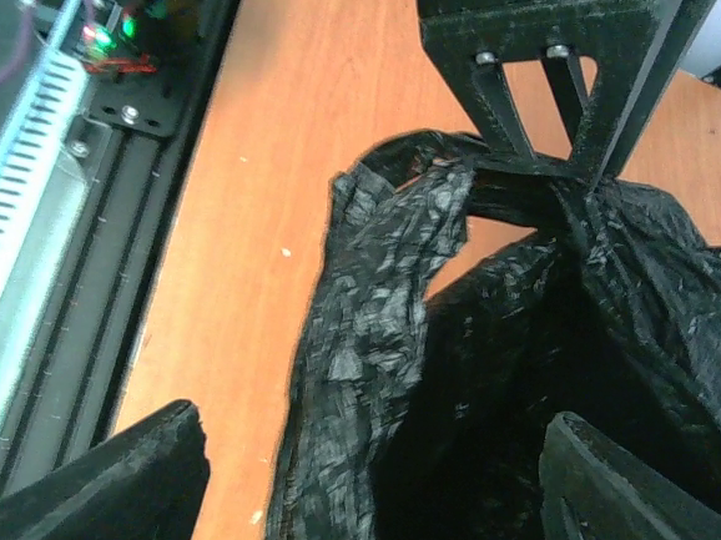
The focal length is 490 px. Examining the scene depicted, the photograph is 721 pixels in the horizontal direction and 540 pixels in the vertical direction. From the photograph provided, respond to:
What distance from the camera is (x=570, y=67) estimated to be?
198 millimetres

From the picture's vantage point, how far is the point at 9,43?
410 mm

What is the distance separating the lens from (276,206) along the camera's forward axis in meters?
0.444

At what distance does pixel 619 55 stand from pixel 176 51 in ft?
1.347

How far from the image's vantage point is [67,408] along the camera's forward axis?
35.8cm

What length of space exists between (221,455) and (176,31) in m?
0.347

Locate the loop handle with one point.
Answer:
(404, 168)

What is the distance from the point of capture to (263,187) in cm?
44.5

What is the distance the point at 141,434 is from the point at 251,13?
507 millimetres

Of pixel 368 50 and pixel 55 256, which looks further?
pixel 368 50

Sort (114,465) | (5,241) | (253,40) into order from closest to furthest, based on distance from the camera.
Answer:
(114,465) → (5,241) → (253,40)

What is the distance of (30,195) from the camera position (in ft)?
1.265

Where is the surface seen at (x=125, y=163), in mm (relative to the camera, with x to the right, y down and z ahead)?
(-199, -90, 413)

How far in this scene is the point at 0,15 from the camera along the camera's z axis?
1.354 ft

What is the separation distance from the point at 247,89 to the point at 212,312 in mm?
217

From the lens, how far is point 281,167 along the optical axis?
1.492ft

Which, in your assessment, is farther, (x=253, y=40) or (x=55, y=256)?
(x=253, y=40)

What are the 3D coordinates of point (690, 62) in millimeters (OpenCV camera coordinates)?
(524, -329, 747)
